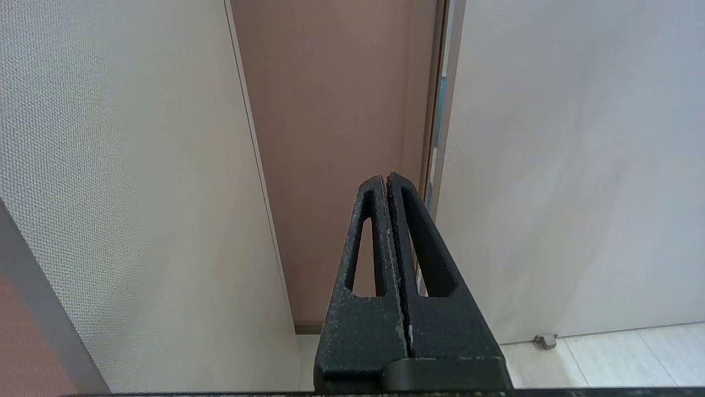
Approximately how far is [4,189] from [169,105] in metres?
0.158

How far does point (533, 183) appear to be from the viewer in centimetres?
60.2

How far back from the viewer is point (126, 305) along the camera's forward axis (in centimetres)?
22.2

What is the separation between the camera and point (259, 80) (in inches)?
23.19

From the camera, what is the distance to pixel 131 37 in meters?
0.236

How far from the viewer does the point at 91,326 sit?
0.191 meters

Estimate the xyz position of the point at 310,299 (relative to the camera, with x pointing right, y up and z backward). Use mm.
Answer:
(-108, -248, -893)

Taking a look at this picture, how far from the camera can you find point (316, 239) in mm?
784

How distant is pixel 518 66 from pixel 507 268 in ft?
1.307

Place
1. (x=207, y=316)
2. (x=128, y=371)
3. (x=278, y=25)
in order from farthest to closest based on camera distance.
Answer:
(x=278, y=25) → (x=207, y=316) → (x=128, y=371)

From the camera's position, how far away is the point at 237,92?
0.470 metres

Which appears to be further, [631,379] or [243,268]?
[631,379]

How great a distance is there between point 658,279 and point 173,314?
933 mm

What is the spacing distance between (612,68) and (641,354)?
71.0 centimetres

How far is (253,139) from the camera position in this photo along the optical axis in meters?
0.539

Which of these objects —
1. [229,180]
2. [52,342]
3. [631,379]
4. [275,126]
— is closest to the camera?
[52,342]

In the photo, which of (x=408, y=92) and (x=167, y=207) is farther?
(x=408, y=92)

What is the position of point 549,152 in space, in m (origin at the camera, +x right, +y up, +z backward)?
(0.313, 0.075, -0.569)

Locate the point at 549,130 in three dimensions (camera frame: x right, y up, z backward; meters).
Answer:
(0.301, 0.105, -0.548)

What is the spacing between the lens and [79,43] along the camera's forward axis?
188mm

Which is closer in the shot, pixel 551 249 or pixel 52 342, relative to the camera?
pixel 52 342

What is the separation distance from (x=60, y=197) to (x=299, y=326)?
82.7 cm

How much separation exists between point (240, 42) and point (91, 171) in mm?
427
